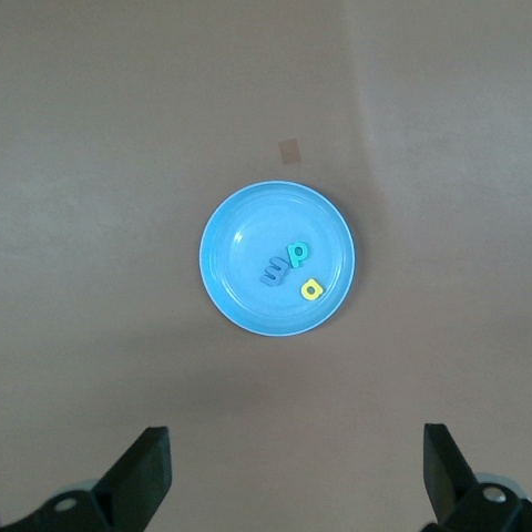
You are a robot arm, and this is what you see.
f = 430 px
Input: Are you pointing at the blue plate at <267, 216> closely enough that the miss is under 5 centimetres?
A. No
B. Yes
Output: A. No
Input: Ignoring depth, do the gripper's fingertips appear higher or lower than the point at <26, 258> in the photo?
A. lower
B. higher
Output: A. lower
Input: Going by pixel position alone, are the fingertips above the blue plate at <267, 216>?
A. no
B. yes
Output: A. no
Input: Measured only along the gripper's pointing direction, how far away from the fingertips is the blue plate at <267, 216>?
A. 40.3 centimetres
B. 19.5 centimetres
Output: A. 40.3 centimetres
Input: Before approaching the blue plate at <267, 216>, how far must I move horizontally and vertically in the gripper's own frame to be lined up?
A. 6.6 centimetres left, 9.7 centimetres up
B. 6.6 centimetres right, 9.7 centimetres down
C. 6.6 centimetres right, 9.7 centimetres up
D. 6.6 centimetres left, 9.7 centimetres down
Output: A. 6.6 centimetres left, 9.7 centimetres up
